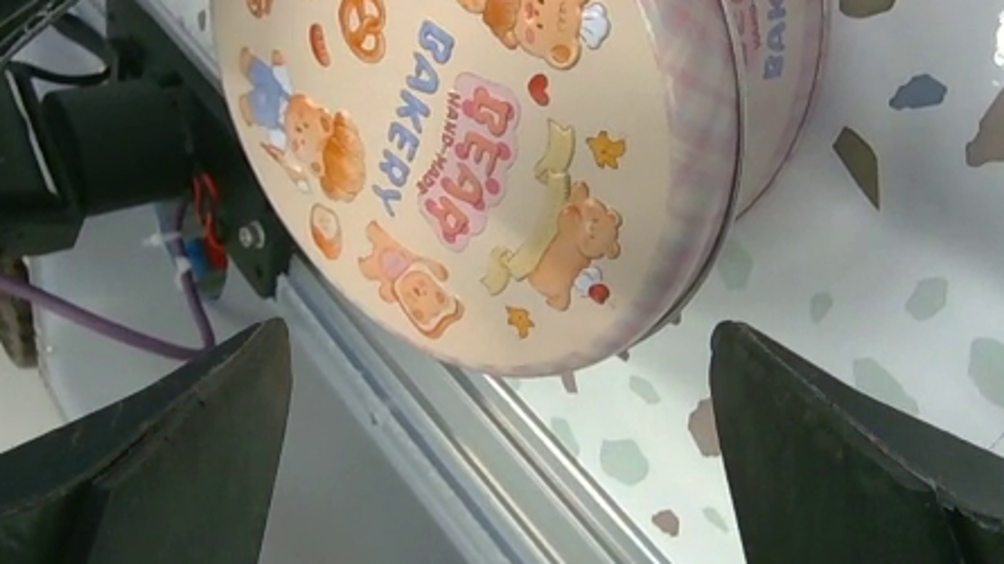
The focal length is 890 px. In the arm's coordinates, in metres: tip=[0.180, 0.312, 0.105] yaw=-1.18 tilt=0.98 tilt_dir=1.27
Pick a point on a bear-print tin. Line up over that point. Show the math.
Bear-print tin: at (522, 10)
Spot straight below the gripper: (629, 296)
Gap right in the image ≈ -0.016 m
Gap up in the image ≈ 0.053 m
Image right, in the arm's axes = (cos(yaw), sin(yaw)) = (cos(-1.18), sin(-1.18)) = (0.381, -0.925)
Image up, in the arm's axes = (-sin(yaw), cos(yaw)) = (0.925, 0.381)
Move = gap right * image right + gap up * image up = -0.016 * (0.381, -0.925) + 0.053 * (0.925, 0.381) = (0.043, 0.035) m
Target = tip + move = (0.180, 0.312) + (0.043, 0.035) = (0.223, 0.347) m
Length of the move = sqrt(0.043^2 + 0.035^2) = 0.055 m
Lined up before the move (within 0.02 m)? 0.055 >= 0.02, so no
